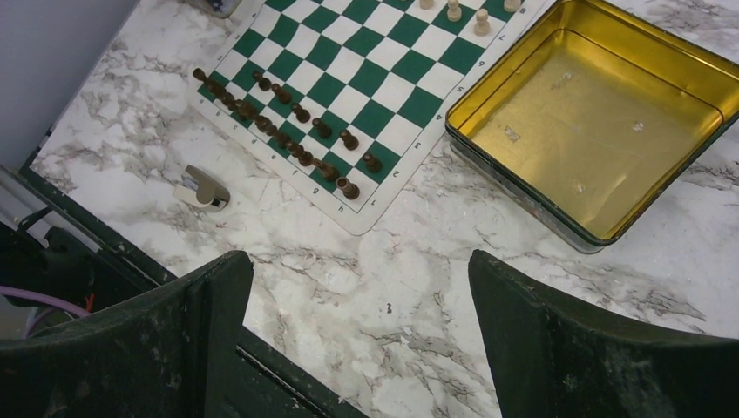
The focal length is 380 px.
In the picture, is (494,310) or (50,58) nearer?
(494,310)

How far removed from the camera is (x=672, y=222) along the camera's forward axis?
31.1cm

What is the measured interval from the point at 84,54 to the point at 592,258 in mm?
776

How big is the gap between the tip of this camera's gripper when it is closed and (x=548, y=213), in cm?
21.8

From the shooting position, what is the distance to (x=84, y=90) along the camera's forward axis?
576 millimetres

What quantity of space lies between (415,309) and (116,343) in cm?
30.0

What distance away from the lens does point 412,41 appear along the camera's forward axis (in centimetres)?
42.8

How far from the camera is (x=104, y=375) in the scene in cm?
6.9

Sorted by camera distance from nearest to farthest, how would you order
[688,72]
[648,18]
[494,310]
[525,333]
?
[525,333] < [494,310] < [688,72] < [648,18]

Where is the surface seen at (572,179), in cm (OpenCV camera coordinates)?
(18.1, -2.8, 33.8)

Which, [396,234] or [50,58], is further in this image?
[50,58]

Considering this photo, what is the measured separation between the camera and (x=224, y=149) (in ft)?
1.525

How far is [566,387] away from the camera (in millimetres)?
75

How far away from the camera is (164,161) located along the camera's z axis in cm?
48.9

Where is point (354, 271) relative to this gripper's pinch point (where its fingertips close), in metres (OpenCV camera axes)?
(-0.012, 0.041, 0.227)

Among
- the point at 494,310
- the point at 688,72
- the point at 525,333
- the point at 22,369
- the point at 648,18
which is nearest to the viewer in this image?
the point at 22,369

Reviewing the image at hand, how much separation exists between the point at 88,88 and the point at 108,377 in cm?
67.3

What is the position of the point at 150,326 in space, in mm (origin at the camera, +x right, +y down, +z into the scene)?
(-49, 26, 83)

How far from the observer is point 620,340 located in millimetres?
62

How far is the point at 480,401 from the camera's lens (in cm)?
31.6

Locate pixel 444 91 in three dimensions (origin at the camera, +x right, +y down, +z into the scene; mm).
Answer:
(77, -127, 400)

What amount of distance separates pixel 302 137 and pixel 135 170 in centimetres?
24.6

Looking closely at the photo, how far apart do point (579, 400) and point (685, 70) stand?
0.363 meters

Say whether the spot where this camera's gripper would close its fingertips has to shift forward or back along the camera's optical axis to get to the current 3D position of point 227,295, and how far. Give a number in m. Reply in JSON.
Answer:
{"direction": "back", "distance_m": 0.024}

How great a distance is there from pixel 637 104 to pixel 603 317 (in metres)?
0.342

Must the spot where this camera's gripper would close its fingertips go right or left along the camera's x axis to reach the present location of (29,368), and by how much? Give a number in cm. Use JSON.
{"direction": "left", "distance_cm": 4.4}
